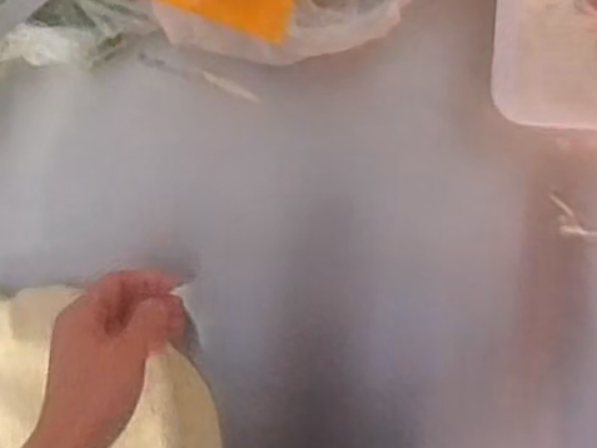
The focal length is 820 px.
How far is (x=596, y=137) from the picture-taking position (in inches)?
26.74

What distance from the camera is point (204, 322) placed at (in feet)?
3.887

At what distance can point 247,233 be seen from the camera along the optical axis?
118.0 cm

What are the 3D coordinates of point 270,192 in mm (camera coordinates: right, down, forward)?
(-44, -46, 1155)

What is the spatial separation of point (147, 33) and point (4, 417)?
1.093 feet

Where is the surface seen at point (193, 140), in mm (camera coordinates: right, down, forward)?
(-151, -117, 1131)

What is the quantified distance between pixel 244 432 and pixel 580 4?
0.769m

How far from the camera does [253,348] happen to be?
46.71 inches

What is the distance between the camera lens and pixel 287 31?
0.554 m

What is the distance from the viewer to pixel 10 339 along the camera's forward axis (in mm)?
643

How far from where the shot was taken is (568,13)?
60.4 centimetres

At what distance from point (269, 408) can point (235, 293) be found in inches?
6.62

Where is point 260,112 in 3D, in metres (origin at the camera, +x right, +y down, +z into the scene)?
(-0.056, -0.153, 1.112)

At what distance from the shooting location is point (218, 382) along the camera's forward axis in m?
1.182

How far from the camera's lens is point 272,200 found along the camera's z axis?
1.158 metres
